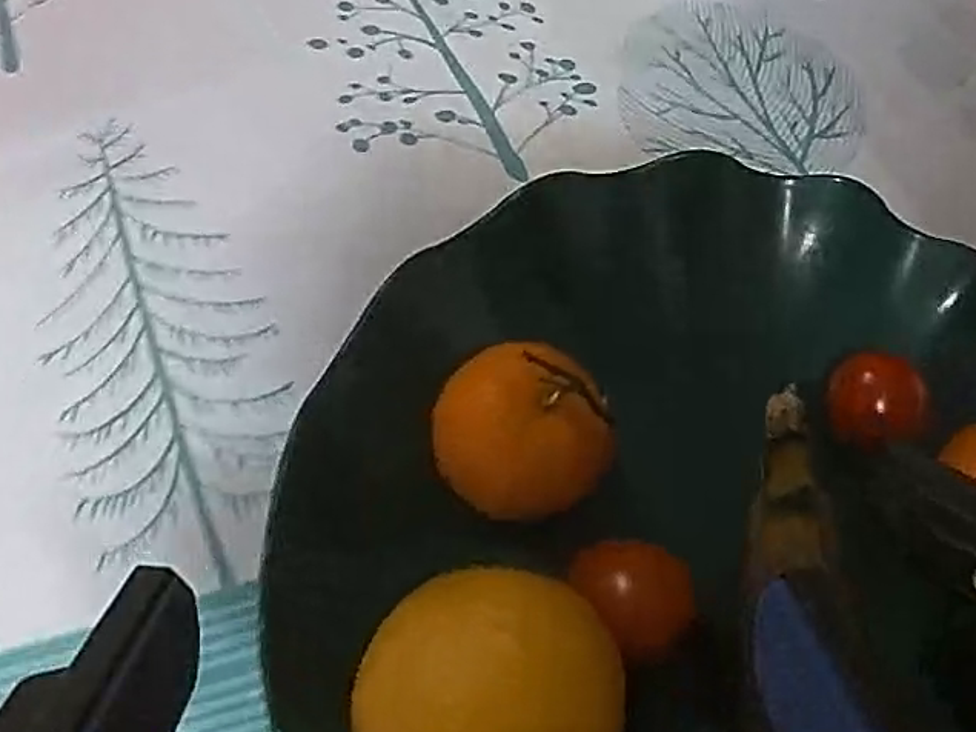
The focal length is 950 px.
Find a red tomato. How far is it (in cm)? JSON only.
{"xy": [637, 586], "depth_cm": 19.2}
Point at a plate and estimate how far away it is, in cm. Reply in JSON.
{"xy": [704, 280], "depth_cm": 25.1}
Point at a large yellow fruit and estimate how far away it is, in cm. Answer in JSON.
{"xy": [491, 683], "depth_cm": 15.7}
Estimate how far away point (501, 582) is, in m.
0.171
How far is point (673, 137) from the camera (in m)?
0.292
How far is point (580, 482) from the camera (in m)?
0.203
